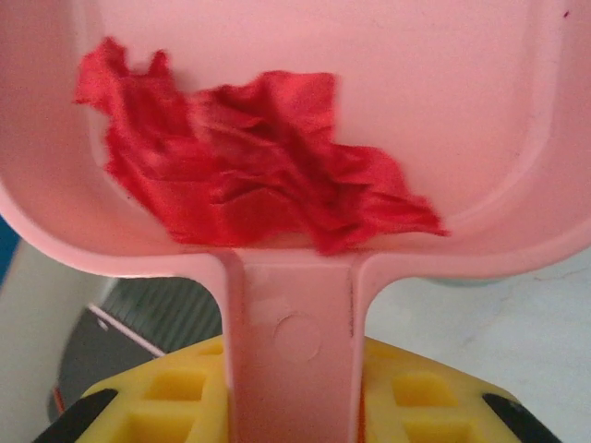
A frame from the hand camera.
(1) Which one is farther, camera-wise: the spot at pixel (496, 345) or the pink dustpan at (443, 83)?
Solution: the spot at pixel (496, 345)
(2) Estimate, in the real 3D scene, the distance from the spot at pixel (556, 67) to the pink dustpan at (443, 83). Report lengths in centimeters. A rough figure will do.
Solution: 3 cm
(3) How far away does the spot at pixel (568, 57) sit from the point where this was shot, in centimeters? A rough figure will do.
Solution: 9 cm
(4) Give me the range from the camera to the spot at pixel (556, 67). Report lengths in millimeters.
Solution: 89 mm
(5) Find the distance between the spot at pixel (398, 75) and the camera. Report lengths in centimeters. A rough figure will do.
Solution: 9 cm
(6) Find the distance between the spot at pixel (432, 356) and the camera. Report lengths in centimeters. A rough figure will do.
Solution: 41 cm
